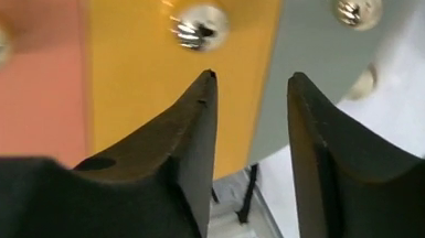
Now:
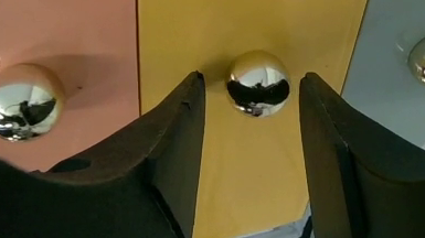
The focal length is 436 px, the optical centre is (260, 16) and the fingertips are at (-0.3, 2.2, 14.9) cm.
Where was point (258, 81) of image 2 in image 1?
[198, 17]
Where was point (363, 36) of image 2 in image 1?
out of view
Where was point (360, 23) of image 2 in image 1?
out of view
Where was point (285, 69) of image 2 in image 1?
[223, 9]
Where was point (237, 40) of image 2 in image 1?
out of view
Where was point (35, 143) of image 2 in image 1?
out of view
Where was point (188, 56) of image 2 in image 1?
out of view
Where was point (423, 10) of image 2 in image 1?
out of view
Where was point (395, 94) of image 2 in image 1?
[323, 33]
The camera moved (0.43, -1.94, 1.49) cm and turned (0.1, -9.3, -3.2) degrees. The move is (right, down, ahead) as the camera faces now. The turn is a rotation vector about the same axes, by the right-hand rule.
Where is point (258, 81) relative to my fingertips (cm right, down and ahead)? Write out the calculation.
In image 1: (198, 17)
Lens distortion: small
With the camera's turn undone = (198, 17) rotated by (-0.1, 9.3, 3.2) degrees = (269, 16)
Parallax in y = 16 - 81 = -65 px
Pixels from centre = 16 - 16 = 0 px
Depth = (focal length * move down - pixels from centre * move ahead) / parallax = (436 * (-1.94) - 0 * 1.49) / (-65) = (-845.84 - 0) / (-65) = -845.84 / (-65) = 13.0 cm
Right of the camera = (x - centre x) * depth / focal length = (258 - 260) * 13.0 / 436 = -0.1 cm
Down from the camera = (y - centre y) * depth / focal length = (81 - 16) * 13.0 / 436 = 1.9 cm
Offset = (right, down, depth) - fingertips = (-0.1, 1.9, 13.0) - (-0.3, 2.2, 14.9) = (0.2, -0.3, -1.9) cm
If I closed now, would that point be between the fingertips? maybe
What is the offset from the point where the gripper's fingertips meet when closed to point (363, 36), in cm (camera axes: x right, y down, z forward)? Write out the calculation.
In image 1: out of view, so can't triangulate
Depth ~ 15.8 cm
Right of the camera = (x - centre x) * depth / focal length = (363 - 260) * 15.8 / 436 = 3.7 cm
Down from the camera = (y - centre y) * depth / focal length = (36 - 16) * 15.8 / 436 = 0.7 cm
Offset = (right, down, depth) - fingertips = (3.7, 0.7, 15.8) - (-0.3, 2.2, 14.9) = (4.0, -1.5, 0.9) cm
If I closed now, would that point be between the fingertips? no
